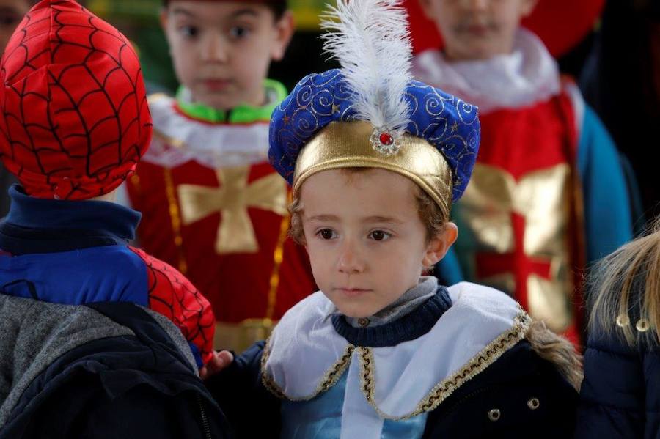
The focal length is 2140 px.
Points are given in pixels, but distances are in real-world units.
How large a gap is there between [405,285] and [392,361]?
104 millimetres

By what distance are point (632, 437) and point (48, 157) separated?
0.82m

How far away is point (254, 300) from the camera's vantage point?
465 centimetres

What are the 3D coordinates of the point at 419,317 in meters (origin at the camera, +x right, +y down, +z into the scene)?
(0.12, 0.13, 2.91)

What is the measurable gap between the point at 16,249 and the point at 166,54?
4491mm

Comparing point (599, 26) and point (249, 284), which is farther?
point (599, 26)

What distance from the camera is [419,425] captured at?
2.83 meters

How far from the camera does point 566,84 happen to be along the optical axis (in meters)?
5.35

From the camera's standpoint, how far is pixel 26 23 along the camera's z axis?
110 inches

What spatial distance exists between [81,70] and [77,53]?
3cm

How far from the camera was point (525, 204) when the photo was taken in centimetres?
504

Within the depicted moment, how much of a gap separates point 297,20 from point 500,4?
1.36m

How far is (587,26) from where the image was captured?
18.1 ft

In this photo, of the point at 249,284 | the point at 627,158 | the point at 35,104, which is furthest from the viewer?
the point at 627,158

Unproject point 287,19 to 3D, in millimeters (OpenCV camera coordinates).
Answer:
(-99, -463, 4945)

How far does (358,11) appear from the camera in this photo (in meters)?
2.79

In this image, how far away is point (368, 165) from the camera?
2762mm

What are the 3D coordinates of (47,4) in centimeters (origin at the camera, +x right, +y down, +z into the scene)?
(-37, -28, 279)

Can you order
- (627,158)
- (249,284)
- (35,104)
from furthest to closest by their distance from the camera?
1. (627,158)
2. (249,284)
3. (35,104)

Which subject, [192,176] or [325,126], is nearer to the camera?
[325,126]

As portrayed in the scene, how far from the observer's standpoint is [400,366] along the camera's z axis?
114 inches

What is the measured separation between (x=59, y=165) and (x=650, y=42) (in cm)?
365

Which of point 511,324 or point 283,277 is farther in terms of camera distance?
point 283,277
